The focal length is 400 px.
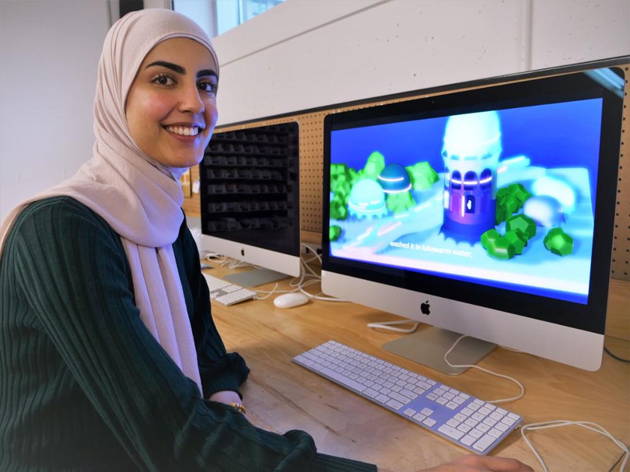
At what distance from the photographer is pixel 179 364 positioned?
68 centimetres

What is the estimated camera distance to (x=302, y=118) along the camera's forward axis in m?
1.62

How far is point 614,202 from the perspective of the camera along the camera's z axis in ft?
1.98

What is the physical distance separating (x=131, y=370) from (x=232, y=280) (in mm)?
1029

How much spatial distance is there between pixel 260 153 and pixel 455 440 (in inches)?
39.7

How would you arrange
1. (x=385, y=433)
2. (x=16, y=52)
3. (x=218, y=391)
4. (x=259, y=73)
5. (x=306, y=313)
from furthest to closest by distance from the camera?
(x=16, y=52)
(x=259, y=73)
(x=306, y=313)
(x=218, y=391)
(x=385, y=433)

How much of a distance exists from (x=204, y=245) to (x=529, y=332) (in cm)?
131

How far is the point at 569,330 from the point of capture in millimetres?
657

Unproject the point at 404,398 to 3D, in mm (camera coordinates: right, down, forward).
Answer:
(156, 282, 691)

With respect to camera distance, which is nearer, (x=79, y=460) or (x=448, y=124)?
(x=79, y=460)

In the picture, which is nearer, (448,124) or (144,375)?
(144,375)

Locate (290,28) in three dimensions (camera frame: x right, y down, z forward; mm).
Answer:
(-103, -883, 1689)

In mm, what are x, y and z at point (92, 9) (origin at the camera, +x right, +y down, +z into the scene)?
(-1765, -1795, 3156)

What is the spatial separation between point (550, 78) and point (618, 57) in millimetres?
403

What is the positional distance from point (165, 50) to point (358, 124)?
0.47 m

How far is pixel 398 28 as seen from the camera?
4.33 ft

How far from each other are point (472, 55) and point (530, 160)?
607 millimetres

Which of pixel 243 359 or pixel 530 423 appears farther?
pixel 243 359

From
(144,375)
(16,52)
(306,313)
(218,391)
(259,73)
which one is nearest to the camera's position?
(144,375)

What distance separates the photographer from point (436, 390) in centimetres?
71

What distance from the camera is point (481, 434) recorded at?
59 centimetres

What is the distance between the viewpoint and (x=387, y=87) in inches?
54.1

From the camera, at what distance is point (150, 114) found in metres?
0.70
